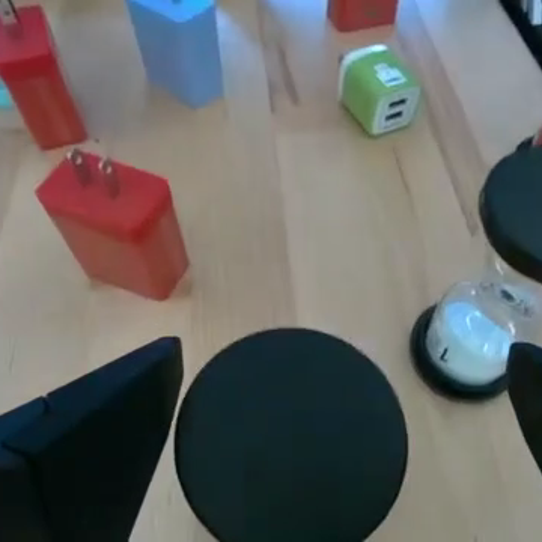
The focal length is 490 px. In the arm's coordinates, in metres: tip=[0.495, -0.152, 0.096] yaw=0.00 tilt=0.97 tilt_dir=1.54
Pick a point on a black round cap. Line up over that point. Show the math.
Black round cap: at (289, 429)
Where the gripper would land: (341, 360)
Offset right in the image: about -0.011 m
Offset up in the image: about -0.017 m
Image right, in the arm's axes = (cos(yaw), sin(yaw)) = (cos(0.00), sin(0.00)) = (1.000, 0.000)
Image up, in the arm's axes = (-sin(yaw), cos(yaw)) = (0.000, 1.000)
Move = offset right * image right + offset up * image up = -0.011 * (1.000, 0.000) + (-0.017) * (0.000, 1.000) = (-0.011, -0.017) m
Goal = tip + move = (0.495, -0.152) + (-0.011, -0.017) = (0.484, -0.169) m
Distance to move = sqrt((-0.011)^2 + (-0.017)^2) = 0.02025 m
Lined up already (within 0.02 m)? 0.02025 >= 0.02, so no
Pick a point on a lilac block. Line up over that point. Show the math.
Lilac block: at (176, 30)
Where the gripper would land: (341, 360)
Offset right in the image: about -0.072 m
Offset up in the image: about 0.206 m
Image right, in the arm's axes = (cos(yaw), sin(yaw)) = (cos(0.00), sin(0.00)) = (1.000, 0.000)
Image up, in the arm's axes = (-sin(yaw), cos(yaw)) = (0.000, 1.000)
Move = offset right * image right + offset up * image up = -0.072 * (1.000, 0.000) + 0.206 * (0.000, 1.000) = (-0.072, 0.206) m
Goal = tip + move = (0.495, -0.152) + (-0.072, 0.206) = (0.423, 0.054) m
Distance to move = sqrt((-0.072)^2 + 0.206^2) = 0.218 m
Lined up already (within 0.02 m)? 0.218 >= 0.02, so no
